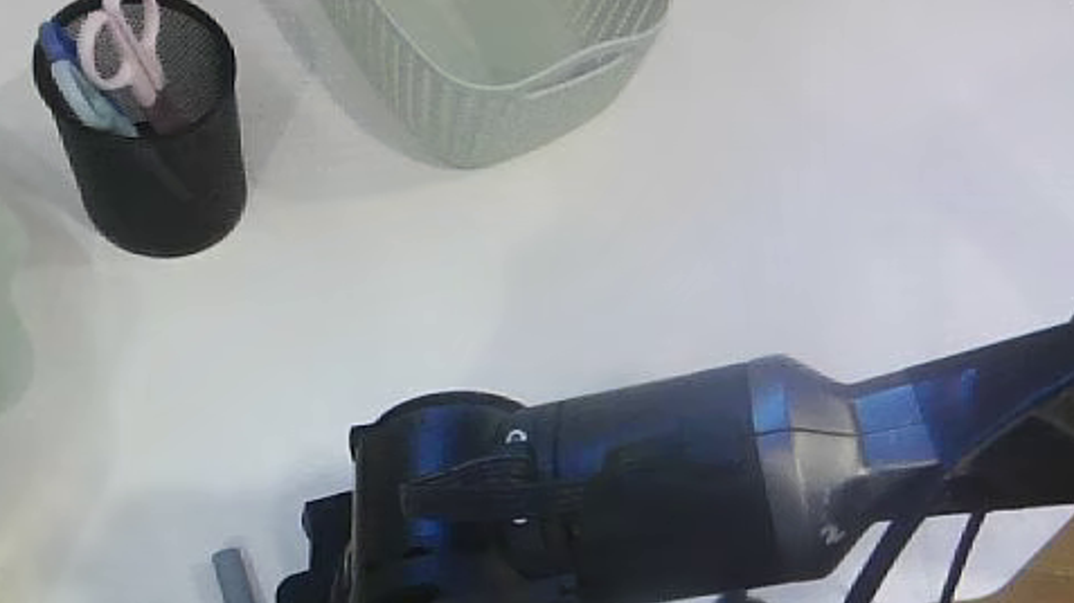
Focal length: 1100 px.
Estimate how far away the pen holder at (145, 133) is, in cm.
52.2
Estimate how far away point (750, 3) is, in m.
0.729
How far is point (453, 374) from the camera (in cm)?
57.8
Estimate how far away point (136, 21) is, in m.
0.513
